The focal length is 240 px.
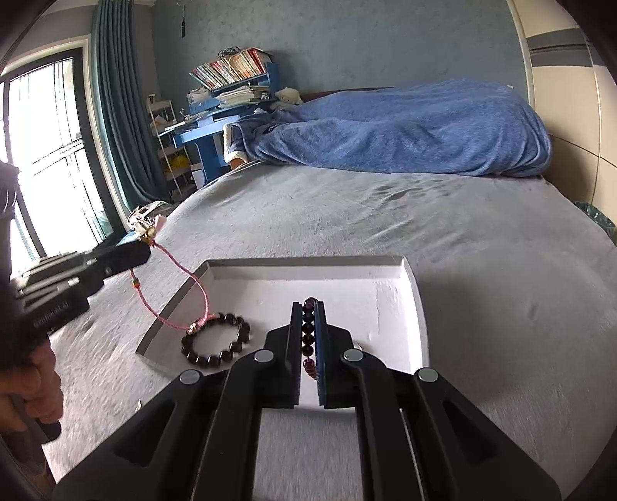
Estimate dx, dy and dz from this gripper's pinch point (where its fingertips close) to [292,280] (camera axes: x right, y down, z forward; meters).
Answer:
(-0.020, 0.002, 0.199)

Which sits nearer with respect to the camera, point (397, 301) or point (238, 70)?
point (397, 301)

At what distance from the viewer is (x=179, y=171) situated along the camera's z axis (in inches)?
74.43

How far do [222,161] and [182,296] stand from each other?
5.979 ft

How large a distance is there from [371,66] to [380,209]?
1391mm

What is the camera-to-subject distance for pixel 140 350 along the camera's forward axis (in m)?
0.206

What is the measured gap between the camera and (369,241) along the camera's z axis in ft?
1.290

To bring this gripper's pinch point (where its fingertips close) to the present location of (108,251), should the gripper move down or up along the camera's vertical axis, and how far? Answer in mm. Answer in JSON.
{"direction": "up", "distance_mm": 38}

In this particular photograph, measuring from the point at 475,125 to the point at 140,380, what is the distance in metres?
1.080

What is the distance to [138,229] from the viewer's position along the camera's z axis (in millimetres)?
1332

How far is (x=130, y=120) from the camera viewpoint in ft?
4.371

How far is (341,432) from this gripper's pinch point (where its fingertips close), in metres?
0.118

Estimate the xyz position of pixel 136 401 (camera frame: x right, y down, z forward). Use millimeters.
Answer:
(-196, 173, 181)

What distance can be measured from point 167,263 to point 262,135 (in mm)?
766

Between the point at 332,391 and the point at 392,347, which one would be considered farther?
the point at 392,347

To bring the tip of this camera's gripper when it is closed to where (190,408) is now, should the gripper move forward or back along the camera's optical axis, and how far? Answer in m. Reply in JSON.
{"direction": "back", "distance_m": 0.078}

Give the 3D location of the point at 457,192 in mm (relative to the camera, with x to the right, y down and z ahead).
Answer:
(400, -158, 517)

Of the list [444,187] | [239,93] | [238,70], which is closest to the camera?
[444,187]

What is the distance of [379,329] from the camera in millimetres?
236

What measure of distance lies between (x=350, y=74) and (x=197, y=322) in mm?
1699

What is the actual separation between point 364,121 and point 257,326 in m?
0.900

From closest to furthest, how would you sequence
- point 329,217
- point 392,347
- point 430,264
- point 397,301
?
point 392,347 → point 397,301 → point 430,264 → point 329,217

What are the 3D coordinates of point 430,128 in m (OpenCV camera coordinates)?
(0.470, -0.466, 0.714)

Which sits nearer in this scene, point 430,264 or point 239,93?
point 430,264

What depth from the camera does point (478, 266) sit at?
0.941 feet

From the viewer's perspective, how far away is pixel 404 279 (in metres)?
0.267

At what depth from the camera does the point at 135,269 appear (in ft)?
1.372
